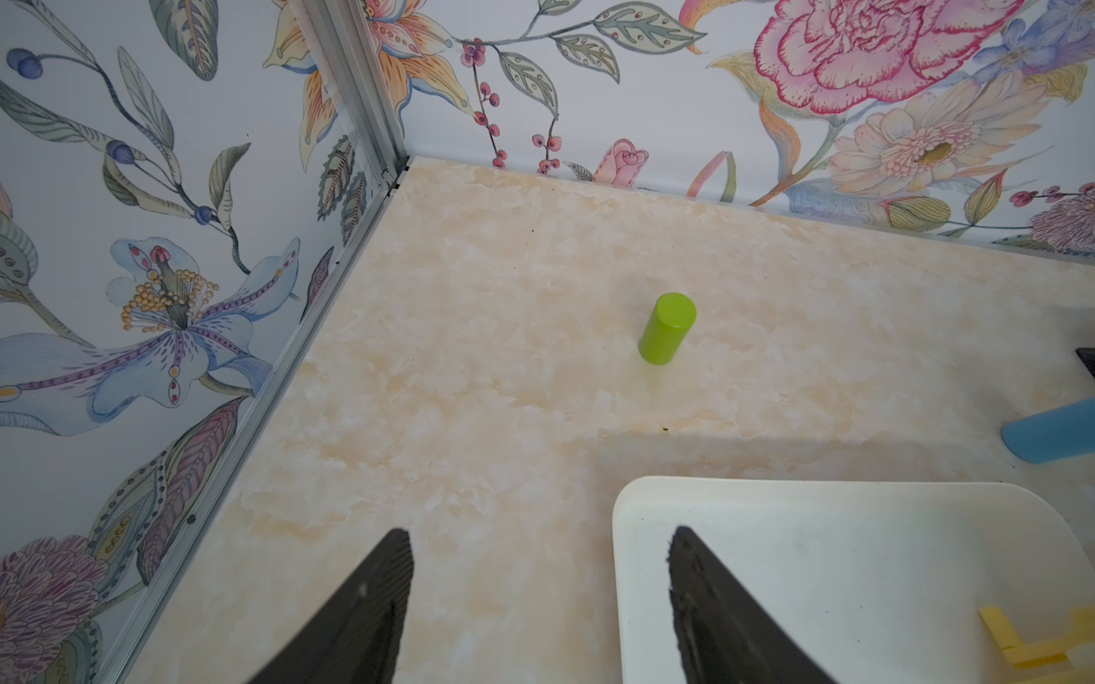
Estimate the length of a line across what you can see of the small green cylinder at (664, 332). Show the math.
True span ≈ 6.0 cm
Endpoints: (650, 362), (683, 295)
Span in pixels = √((683 - 650)² + (362 - 295)²) = 75 px
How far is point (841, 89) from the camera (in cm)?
32.8
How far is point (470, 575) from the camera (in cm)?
24.7
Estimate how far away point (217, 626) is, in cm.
23.4
